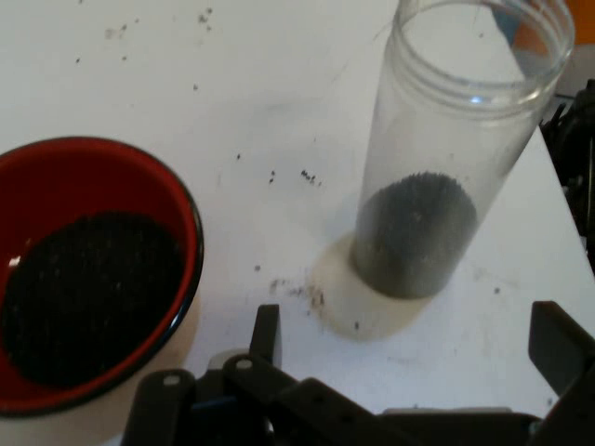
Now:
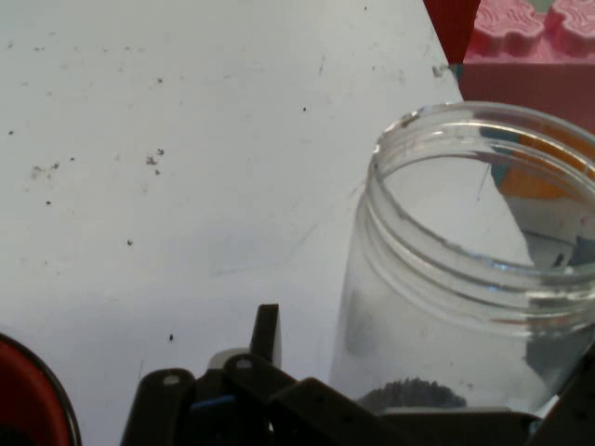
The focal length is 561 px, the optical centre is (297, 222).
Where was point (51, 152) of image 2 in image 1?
[118, 16]
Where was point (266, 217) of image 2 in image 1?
[304, 62]
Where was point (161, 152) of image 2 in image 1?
[209, 10]
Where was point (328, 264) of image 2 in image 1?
[357, 97]
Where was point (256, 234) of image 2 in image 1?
[297, 76]
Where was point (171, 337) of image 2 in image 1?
[238, 156]
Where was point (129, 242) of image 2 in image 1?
[195, 88]
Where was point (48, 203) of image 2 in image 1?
[124, 58]
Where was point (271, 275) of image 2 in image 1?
[311, 108]
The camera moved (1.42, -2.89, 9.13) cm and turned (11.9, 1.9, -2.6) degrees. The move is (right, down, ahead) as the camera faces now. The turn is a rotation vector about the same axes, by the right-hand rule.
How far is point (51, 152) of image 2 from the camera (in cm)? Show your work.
Match in image 1: (118, 16)
Lens distortion: small
Without the rotation = (118, 16) rotated by (-11.9, -1.9, 2.6) degrees = (114, 131)
Disparity in x = 114 - 51 = 63 px
Pixels from centre = 114 - 297 = -183 px
Depth = (focal length * move right - pixels from centre * move ahead) / disparity = (561 * 1.42 - (-183) * 9.13) / 63 = (796.62 - (-1670.79)) / 63 = 2467.41 / 63 = 39.2 cm
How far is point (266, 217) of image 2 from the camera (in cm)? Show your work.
Match in image 1: (304, 62)
Lens distortion: small
Without the rotation = (304, 62) rotated by (-11.9, -1.9, 2.6) degrees = (290, 183)
Disparity in y = 183 - 217 = -34 px
Pixels from centre = 183 - 222 = -39 px
Depth = (focal length * move down - pixels from centre * move ahead) / disparity = (561 * (-2.89) - (-39) * 9.13) / (-34) = (-1621.29 - (-356.07)) / (-34) = -1265.22 / (-34) = 37.2 cm
